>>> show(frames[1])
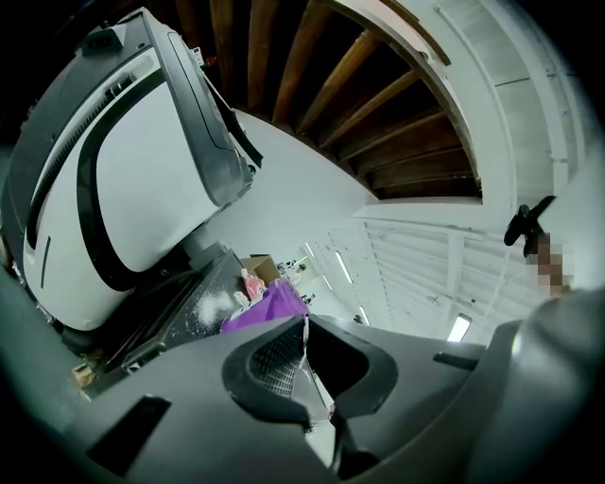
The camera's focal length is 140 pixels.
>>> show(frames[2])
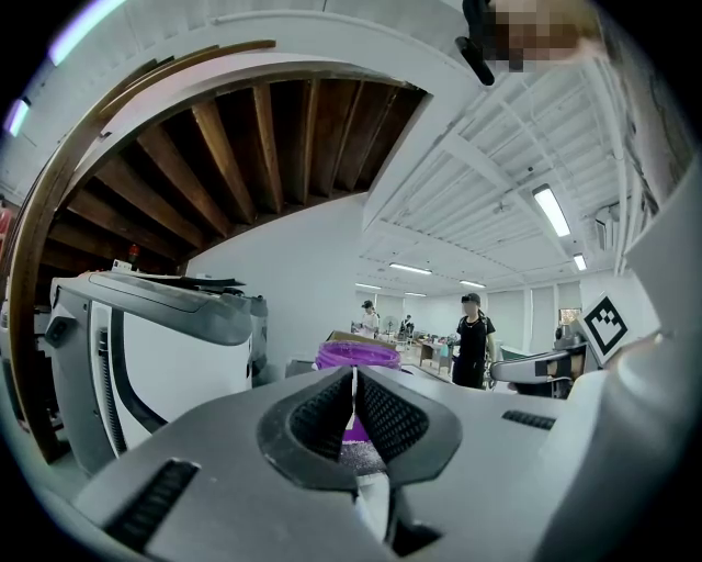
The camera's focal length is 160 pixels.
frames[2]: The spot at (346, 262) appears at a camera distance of 5.7ft.
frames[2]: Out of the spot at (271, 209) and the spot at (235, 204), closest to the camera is the spot at (235, 204).
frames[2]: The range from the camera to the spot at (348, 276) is 5.7ft.
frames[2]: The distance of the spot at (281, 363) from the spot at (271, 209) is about 4.9ft.
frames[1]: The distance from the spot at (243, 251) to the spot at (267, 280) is 1.8ft.
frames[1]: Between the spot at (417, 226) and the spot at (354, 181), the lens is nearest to the spot at (417, 226).
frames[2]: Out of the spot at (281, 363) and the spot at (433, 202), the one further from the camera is the spot at (433, 202).
